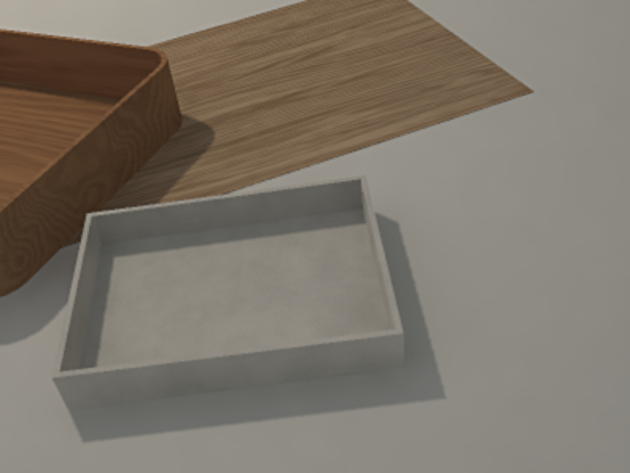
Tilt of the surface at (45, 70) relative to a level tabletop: 90°
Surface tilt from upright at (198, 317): 90°
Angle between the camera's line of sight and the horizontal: 40°
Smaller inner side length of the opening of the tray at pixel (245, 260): 11 centimetres
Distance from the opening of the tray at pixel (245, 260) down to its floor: 2 centimetres
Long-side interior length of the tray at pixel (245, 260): 15 centimetres
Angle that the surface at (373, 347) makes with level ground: 90°
